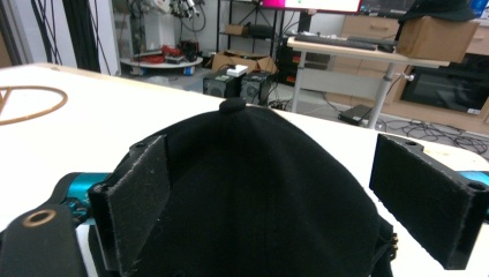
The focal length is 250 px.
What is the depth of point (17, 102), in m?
0.388
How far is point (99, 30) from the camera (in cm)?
215.3
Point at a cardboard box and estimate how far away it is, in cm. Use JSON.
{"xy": [435, 38], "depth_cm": 117.9}
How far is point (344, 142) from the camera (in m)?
0.360
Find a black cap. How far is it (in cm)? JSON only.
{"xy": [269, 215], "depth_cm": 11.5}
